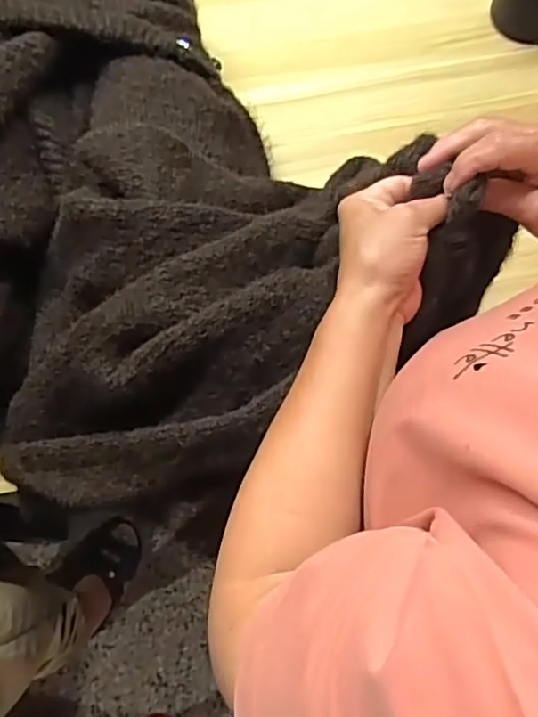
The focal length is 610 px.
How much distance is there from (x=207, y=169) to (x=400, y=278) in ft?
0.752

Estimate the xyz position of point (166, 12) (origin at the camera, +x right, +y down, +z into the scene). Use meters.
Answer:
(-0.100, -0.339, 0.604)

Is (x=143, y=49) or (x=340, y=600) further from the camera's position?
(x=143, y=49)

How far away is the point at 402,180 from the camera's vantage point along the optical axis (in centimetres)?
40.0

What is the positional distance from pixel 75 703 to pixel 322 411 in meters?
1.085

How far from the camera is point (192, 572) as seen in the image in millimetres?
1199

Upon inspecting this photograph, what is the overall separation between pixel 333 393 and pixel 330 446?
3.1 cm

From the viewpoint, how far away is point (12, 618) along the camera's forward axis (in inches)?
25.46

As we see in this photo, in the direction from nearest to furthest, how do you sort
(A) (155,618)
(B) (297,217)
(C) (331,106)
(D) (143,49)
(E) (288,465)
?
1. (E) (288,465)
2. (B) (297,217)
3. (D) (143,49)
4. (C) (331,106)
5. (A) (155,618)

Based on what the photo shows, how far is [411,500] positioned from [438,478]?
21 mm

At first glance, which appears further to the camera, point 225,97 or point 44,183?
point 225,97

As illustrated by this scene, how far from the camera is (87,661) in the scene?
1162 mm

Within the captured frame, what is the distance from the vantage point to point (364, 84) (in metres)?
0.715

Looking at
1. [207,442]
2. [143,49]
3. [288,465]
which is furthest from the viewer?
[143,49]

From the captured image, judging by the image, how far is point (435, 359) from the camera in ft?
1.023

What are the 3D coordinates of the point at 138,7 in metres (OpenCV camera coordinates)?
(-0.124, -0.333, 0.587)

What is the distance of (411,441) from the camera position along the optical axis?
0.904 ft

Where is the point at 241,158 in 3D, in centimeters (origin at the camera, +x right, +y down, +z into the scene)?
(-2.7, -20.1, 61.5)

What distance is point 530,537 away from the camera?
7.54 inches

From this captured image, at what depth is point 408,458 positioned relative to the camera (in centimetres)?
27.7

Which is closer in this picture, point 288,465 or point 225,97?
point 288,465

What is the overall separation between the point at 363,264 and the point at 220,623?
20.9cm

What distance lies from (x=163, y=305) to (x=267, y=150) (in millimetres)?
296
